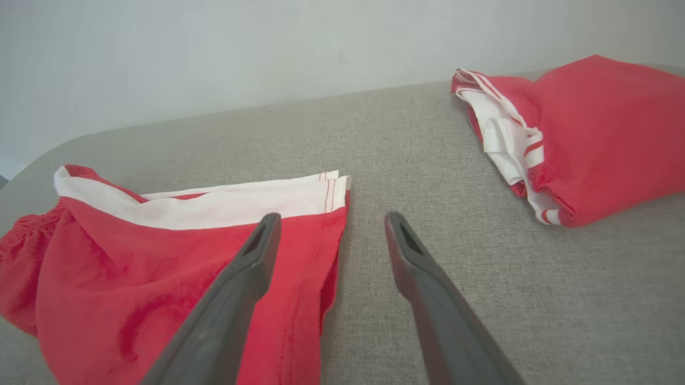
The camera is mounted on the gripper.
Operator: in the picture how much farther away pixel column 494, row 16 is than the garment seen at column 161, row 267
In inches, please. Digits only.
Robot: 7.6
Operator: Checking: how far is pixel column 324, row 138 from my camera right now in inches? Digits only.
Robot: 9.8
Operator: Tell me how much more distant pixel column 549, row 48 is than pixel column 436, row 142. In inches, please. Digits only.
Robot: 5.9
